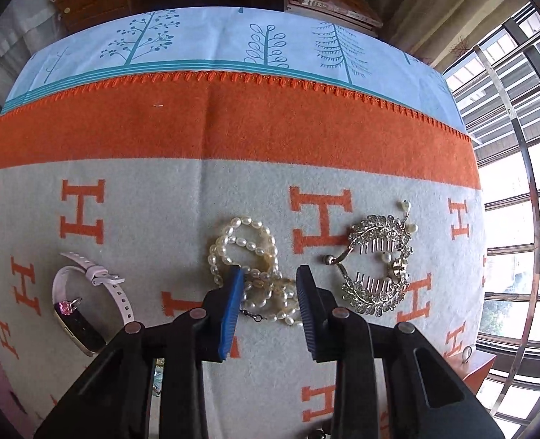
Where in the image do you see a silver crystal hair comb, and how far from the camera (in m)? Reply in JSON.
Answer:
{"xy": [379, 269], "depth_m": 0.152}

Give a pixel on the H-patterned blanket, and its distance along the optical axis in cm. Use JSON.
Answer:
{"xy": [150, 215], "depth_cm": 12.7}

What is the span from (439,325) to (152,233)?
0.275 m

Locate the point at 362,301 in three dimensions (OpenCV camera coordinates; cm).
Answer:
(6.7, 6.0, 14.3)

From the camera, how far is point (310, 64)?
0.544ft

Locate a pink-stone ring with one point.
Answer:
(65, 308)

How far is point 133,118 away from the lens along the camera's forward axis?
0.130 meters

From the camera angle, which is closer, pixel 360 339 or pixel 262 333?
pixel 360 339

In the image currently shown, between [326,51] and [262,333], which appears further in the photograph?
[326,51]

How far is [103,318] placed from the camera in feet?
0.365

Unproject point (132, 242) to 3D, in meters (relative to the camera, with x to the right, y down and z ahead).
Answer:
(-0.088, 0.016, 0.122)

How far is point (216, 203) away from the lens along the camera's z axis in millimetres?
136

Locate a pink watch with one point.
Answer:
(85, 301)

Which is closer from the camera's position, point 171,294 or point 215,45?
point 171,294

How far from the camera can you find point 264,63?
157 millimetres

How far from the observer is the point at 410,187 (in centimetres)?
16.8

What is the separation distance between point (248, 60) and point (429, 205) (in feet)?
0.695

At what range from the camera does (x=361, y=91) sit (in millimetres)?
173

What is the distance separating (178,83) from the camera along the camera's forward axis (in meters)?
0.139

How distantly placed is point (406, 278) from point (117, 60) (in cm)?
32.8

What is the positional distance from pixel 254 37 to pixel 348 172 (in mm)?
157
